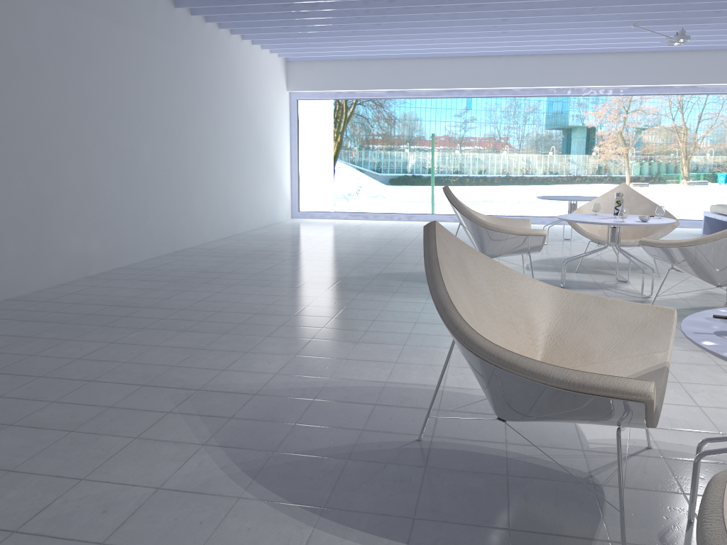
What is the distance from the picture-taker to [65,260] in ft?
16.0

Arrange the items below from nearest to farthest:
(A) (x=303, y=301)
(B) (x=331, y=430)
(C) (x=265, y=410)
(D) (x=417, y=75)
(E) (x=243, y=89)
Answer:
(B) (x=331, y=430)
(C) (x=265, y=410)
(A) (x=303, y=301)
(E) (x=243, y=89)
(D) (x=417, y=75)

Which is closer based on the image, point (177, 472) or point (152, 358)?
point (177, 472)

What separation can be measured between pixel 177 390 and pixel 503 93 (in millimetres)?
7952

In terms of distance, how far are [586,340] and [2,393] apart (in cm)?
229

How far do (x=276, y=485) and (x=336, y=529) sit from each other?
0.95ft

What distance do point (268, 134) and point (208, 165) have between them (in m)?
2.05

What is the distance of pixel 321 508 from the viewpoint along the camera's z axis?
1.74 meters

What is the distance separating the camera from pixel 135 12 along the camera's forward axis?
18.7 feet

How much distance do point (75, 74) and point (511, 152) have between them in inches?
308

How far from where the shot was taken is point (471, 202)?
11.3m

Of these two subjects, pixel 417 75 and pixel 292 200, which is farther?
pixel 292 200

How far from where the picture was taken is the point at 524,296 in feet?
7.20

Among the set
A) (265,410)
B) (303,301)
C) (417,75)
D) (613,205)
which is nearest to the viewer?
(265,410)

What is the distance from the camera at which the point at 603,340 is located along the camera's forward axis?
2.10 meters

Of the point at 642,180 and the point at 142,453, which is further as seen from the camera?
the point at 642,180

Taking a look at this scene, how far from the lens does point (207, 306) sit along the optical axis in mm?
4128

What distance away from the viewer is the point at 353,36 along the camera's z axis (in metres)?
7.80

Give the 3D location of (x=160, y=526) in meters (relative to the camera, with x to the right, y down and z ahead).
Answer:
(-0.53, 0.67, 1.65)

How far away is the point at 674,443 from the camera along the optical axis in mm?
2150

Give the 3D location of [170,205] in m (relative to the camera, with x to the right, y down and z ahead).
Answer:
(-1.97, -0.69, 6.45)

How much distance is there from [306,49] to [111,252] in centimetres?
479

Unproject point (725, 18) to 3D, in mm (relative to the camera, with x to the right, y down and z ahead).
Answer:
(3988, -2800, 6927)
